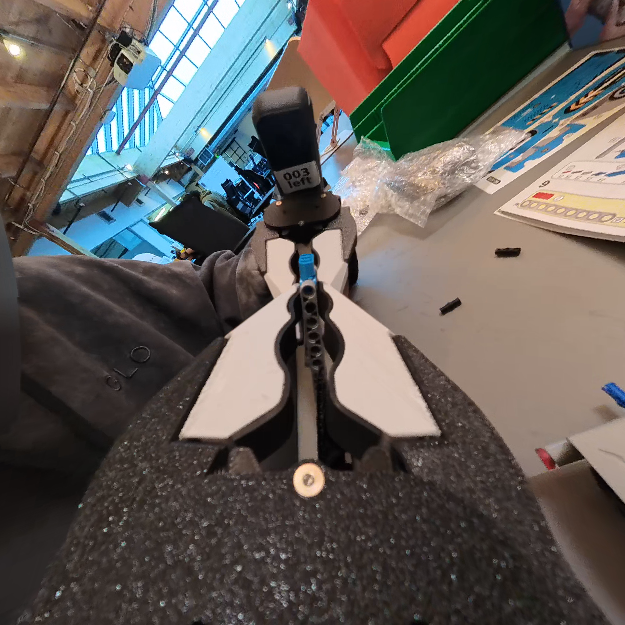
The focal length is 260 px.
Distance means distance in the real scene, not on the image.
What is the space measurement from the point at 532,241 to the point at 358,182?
27.7 centimetres

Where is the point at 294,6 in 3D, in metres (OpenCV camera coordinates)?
(-0.339, -5.755, 4.924)

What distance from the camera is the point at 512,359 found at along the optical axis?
0.158 m

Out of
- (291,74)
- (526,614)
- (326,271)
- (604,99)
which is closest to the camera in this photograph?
(526,614)

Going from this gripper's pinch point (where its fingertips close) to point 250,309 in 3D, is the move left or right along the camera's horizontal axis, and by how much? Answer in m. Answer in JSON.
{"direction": "left", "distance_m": 0.087}

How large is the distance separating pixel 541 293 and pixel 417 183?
0.562 feet

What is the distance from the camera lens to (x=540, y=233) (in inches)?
7.70

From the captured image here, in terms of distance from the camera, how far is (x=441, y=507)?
0.048 m

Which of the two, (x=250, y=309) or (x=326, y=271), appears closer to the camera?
(x=326, y=271)

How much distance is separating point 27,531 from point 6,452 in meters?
0.060

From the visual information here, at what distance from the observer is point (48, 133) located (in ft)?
12.701

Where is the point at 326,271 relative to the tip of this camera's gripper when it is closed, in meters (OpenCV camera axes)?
(0.012, -0.015, 0.044)

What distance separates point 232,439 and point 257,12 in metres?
7.338

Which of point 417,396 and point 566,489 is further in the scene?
point 566,489

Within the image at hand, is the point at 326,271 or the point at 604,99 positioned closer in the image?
the point at 326,271

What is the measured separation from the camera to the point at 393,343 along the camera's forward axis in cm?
9.1

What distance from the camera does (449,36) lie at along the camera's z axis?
0.458 m

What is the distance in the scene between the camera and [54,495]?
21.0cm

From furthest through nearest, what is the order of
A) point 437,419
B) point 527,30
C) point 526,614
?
point 527,30, point 437,419, point 526,614

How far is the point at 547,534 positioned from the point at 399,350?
51mm

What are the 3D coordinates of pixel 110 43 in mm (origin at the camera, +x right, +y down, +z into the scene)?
(-2646, -3523, 3429)

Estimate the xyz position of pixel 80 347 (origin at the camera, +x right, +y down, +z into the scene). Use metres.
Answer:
(-0.262, 0.039, 0.296)

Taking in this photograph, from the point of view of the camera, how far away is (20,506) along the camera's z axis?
0.193 metres

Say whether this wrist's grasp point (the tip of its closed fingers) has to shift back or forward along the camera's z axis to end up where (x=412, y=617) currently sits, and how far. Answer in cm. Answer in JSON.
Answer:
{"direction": "back", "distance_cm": 11.5}

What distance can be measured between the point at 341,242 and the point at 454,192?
15.8cm

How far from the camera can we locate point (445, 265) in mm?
242

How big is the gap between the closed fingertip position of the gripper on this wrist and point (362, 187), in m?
0.318
